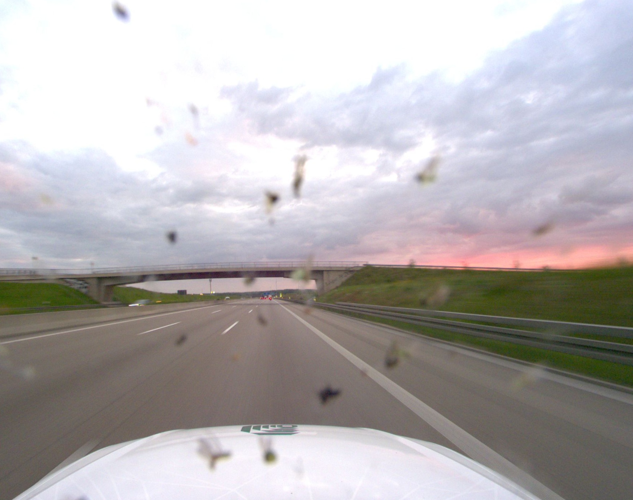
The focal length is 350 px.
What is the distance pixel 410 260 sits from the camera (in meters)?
63.6

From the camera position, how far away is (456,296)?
20258 millimetres

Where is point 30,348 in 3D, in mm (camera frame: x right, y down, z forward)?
(-8579, 2859, 8940)

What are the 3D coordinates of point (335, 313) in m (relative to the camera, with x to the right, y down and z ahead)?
(1.33, 5.17, 28.42)

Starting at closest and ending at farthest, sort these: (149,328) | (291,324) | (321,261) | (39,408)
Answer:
(39,408) → (149,328) → (291,324) → (321,261)

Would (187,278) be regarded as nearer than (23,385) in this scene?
No

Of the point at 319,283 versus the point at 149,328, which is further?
the point at 319,283

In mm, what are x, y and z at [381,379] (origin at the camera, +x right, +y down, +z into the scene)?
(1120, 2298, 6200)

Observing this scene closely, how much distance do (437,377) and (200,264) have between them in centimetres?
6287

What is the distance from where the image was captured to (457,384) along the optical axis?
19.5 ft

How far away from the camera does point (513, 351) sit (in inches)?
335

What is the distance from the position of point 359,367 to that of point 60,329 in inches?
595

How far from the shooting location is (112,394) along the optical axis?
4751mm

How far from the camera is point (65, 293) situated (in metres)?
52.8

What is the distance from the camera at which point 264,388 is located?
5.29m

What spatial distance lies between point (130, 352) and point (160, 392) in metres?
4.57

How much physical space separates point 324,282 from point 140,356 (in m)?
59.7

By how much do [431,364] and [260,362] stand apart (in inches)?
144

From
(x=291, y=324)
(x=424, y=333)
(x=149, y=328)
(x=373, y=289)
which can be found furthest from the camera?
(x=373, y=289)

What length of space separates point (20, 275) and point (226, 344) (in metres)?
56.8

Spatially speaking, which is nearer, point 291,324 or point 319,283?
point 291,324

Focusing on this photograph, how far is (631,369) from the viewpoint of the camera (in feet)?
19.9

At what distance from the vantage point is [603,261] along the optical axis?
14964mm
